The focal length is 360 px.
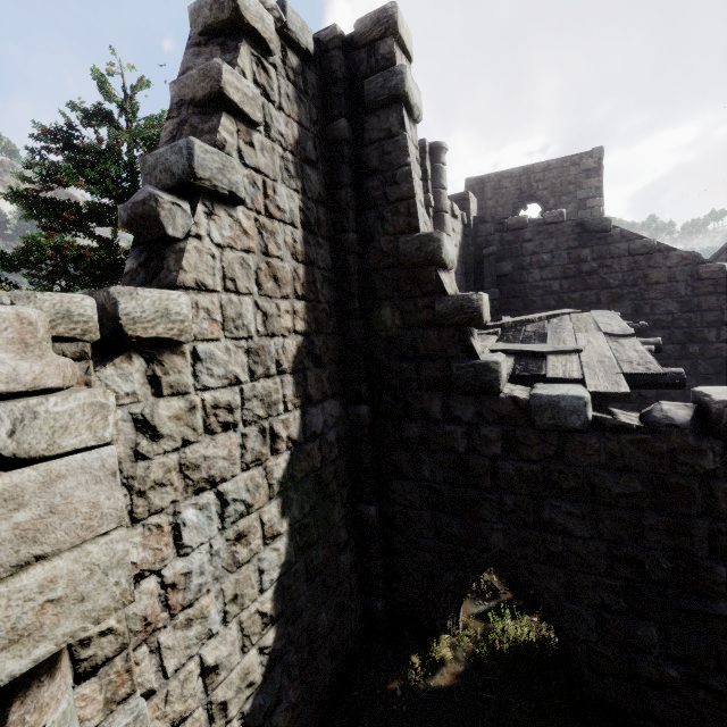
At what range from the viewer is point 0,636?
1.56 m

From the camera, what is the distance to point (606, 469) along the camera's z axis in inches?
178

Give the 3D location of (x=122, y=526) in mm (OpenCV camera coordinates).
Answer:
(-1346, 909, 2027)

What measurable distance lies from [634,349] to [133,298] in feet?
23.3

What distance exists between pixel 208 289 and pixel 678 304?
13597mm

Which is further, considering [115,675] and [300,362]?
[300,362]

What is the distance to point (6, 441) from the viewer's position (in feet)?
5.26

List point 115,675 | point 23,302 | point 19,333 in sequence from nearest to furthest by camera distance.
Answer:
point 19,333 < point 23,302 < point 115,675

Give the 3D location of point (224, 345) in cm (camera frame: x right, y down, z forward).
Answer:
(-141, -18, 368)

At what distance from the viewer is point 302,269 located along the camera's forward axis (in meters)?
4.88

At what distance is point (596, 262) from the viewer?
12000 millimetres

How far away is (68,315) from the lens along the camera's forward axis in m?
2.23

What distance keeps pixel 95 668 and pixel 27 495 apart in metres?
1.53

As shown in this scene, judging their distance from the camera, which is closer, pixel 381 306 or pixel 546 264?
pixel 381 306

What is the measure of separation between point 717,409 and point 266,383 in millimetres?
4990

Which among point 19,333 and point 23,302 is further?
point 23,302

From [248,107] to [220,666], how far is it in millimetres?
5738

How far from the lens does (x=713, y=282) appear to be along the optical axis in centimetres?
1077

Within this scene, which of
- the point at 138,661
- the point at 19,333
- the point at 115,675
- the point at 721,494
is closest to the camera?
the point at 19,333

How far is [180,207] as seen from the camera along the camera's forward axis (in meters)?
3.30

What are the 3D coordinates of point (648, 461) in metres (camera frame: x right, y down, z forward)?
(3.37, 1.16, 4.31)

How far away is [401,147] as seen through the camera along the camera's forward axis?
17.5ft

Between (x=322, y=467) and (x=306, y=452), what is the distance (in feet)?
1.51
